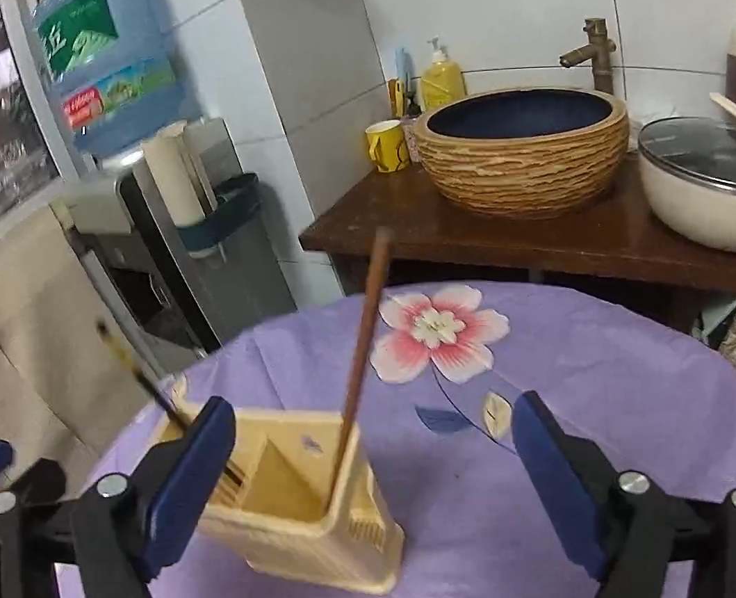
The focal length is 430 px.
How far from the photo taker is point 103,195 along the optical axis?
65.8cm

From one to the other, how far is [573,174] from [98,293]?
1.059 metres

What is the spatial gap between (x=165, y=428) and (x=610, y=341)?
416mm

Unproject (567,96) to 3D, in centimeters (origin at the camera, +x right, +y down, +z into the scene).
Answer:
(39.7, -40.1, 71.3)

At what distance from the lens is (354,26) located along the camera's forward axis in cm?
86.1

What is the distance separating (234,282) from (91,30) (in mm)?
617

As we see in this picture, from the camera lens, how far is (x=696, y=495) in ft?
0.768

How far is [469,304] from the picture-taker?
1.680 ft

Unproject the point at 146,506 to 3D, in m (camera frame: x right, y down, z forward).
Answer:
(-0.045, 0.042, 0.071)

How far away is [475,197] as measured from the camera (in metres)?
0.628

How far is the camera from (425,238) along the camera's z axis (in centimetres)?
67.5

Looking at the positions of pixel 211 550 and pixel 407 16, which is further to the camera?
pixel 407 16

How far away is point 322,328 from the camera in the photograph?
1.765ft

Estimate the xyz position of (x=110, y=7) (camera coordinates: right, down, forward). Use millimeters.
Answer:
(-477, -527, 537)

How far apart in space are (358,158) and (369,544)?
856mm

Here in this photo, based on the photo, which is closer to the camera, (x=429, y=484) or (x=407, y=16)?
(x=429, y=484)

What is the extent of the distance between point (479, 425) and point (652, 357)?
191 millimetres

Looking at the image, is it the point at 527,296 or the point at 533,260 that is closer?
the point at 527,296

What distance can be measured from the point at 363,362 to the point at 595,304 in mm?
353

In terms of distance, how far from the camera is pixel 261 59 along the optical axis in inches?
26.34

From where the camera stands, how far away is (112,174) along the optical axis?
0.674 metres

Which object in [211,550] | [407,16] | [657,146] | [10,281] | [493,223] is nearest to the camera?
[211,550]

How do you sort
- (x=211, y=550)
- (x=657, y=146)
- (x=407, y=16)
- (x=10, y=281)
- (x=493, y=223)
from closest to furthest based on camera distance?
1. (x=211, y=550)
2. (x=657, y=146)
3. (x=493, y=223)
4. (x=10, y=281)
5. (x=407, y=16)
